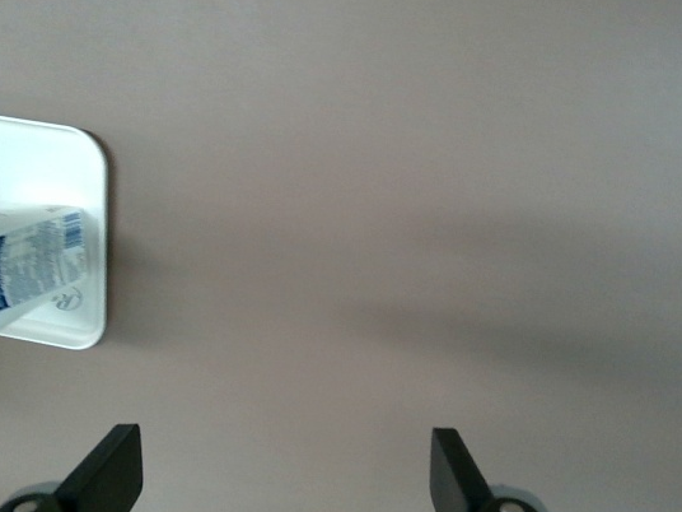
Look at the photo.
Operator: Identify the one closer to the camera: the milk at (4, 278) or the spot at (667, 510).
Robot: Of the two, the milk at (4, 278) and the spot at (667, 510), the one nearest the camera is the milk at (4, 278).
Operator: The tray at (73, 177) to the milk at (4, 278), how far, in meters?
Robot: Going straight from the tray at (73, 177) to the milk at (4, 278) covers 0.115 metres.
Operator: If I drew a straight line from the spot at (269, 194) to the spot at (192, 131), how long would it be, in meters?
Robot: Measured point to point, the spot at (269, 194) and the spot at (192, 131) are 0.085 metres apart.
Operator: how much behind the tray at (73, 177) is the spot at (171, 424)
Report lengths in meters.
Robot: From the viewpoint, the spot at (171, 424) is farther than the tray at (73, 177) by approximately 0.073 metres.
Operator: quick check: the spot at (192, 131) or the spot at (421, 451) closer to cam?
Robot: Measured from the camera, the closer of the spot at (192, 131) and the spot at (421, 451) is the spot at (192, 131).
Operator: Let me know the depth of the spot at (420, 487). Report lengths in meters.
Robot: The distance between the lens and the spot at (420, 487) is 0.515 metres.
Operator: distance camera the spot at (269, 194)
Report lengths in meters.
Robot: The camera sees the spot at (269, 194) at a depth of 0.437 metres.
